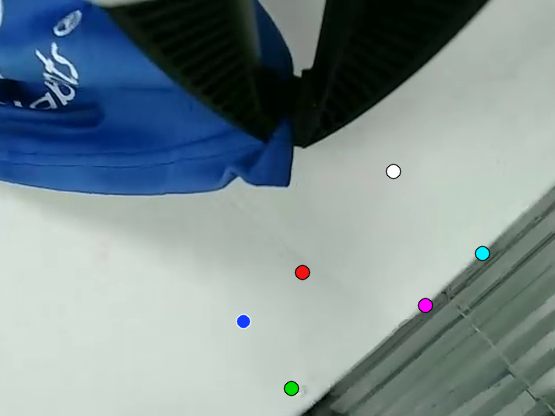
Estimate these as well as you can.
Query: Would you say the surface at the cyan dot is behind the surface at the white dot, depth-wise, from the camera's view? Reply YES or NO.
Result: YES
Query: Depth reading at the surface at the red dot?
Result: About 37.8 cm.
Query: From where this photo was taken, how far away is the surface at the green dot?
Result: It's roughly 42.6 cm from the lens.
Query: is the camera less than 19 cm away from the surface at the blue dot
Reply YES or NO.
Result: NO
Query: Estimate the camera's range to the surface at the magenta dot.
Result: Looks like 41.8 cm.
